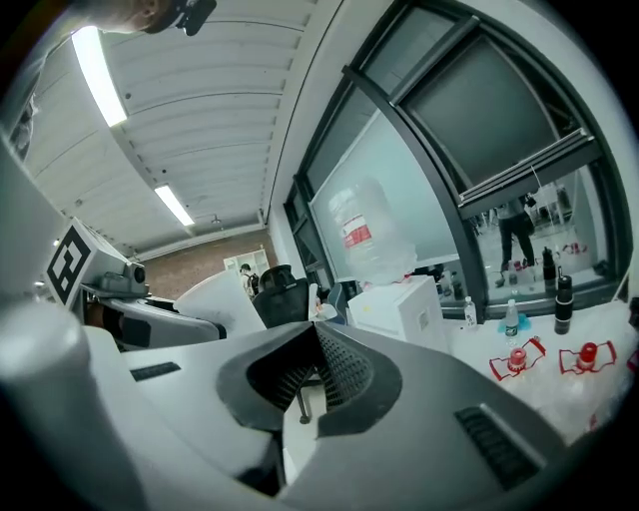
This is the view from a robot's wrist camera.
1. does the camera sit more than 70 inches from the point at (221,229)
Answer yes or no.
Yes.
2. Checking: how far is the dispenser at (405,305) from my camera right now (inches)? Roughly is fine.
Roughly 18 inches.
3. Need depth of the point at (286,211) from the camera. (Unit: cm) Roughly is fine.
Roughly 320 centimetres.
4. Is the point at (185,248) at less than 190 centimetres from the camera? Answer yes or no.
No.
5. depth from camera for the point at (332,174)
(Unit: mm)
Roughly 1630 millimetres.
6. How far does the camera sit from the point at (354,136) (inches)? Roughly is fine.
Roughly 48 inches.
